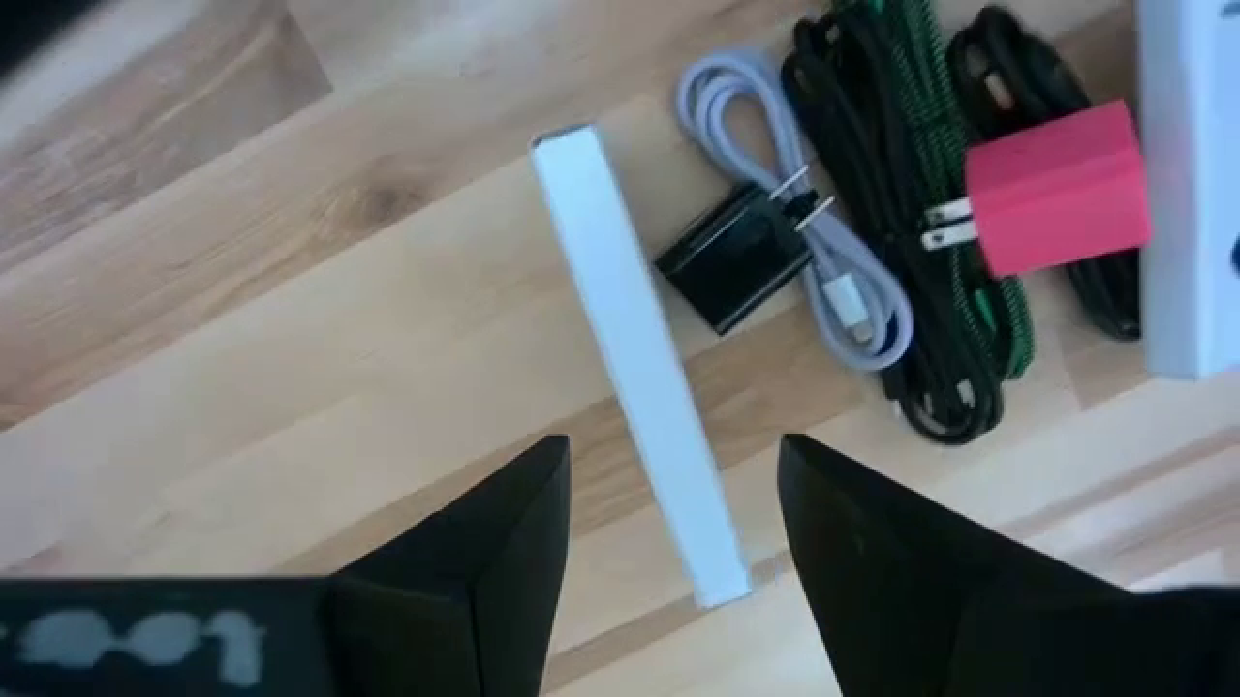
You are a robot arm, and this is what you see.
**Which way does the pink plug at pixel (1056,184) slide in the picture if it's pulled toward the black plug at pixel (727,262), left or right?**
Left.

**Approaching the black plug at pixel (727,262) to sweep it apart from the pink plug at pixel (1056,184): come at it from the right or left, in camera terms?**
Right.

